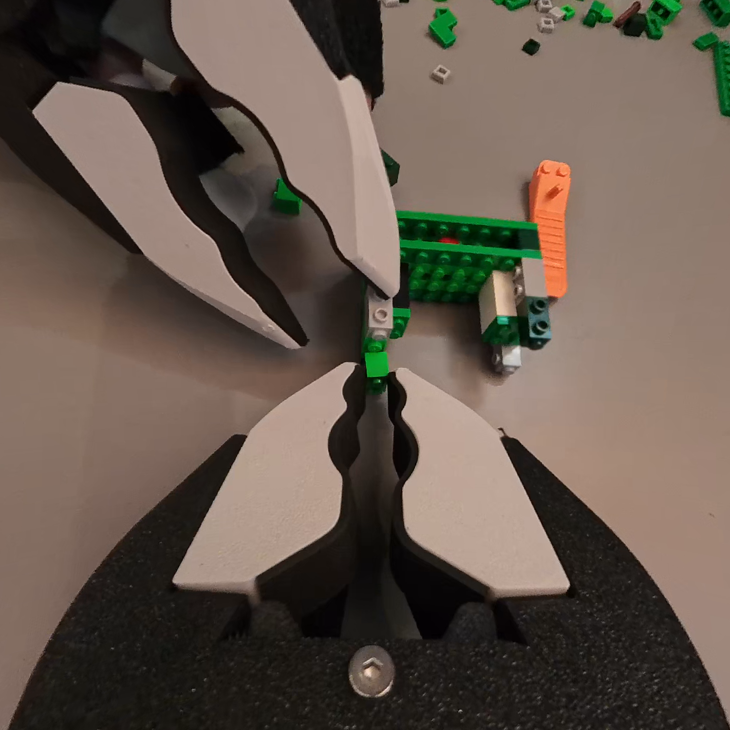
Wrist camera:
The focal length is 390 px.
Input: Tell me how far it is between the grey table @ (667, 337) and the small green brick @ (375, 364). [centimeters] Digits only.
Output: 14.1
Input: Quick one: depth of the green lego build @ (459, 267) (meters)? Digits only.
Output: 0.151
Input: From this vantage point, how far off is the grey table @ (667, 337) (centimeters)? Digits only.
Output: 17.7
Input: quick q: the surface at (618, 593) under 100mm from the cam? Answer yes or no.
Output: yes
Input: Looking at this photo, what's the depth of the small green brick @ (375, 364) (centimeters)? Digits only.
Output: 13.8
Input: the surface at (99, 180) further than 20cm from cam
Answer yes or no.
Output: no
